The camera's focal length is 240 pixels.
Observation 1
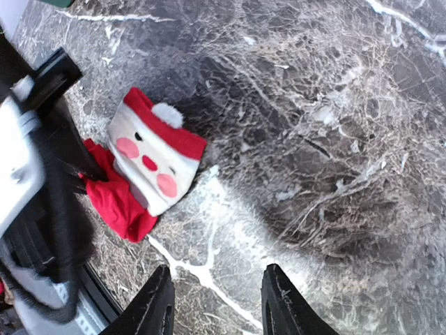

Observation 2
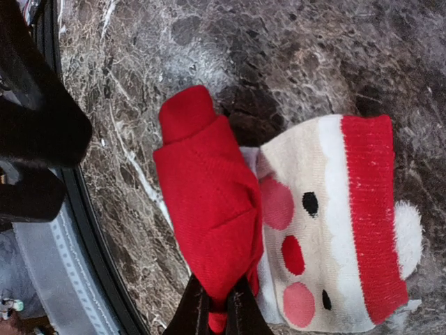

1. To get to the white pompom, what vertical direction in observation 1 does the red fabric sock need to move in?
up
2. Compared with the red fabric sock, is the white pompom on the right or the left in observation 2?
right
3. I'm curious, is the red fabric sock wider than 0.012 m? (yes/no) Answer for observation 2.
yes
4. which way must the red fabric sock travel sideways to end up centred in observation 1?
right
